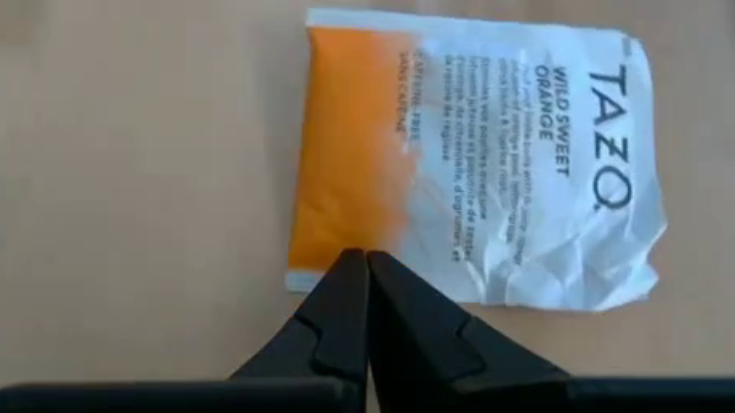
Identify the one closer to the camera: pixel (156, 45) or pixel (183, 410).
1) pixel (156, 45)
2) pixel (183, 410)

2

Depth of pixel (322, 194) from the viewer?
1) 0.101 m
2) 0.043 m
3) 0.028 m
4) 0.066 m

1

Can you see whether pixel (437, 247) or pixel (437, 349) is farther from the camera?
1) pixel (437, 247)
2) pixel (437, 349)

1

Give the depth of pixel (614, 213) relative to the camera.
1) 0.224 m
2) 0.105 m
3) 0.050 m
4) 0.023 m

2

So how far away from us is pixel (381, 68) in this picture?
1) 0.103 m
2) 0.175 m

1

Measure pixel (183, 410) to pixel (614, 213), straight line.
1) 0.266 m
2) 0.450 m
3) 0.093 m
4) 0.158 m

3

